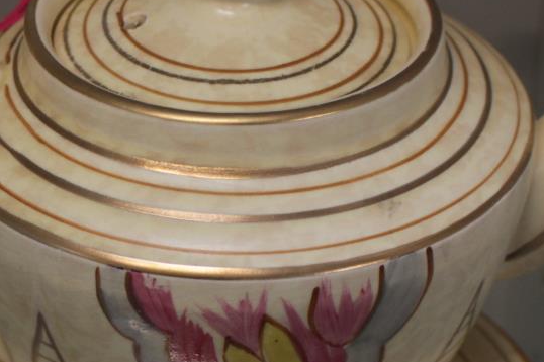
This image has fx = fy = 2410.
Find the depth of the surface at 404,177. Measure in centimeters.
Answer:
57.9cm
From this vantage point, how far off is the teapot lid @ 231,48 in centimeters?
Answer:
59.6cm
For the log: distance between the teapot lid @ 231,48 and the teapot @ 237,194 in centimeters?
Answer:
4.3cm
The surface at 404,177 to the surface at 49,53, how far in centimeters?
Answer:
9.3cm
Checking: how far is the surface at 208,91 from my camera right now in centimeters?
Answer:
58.5cm
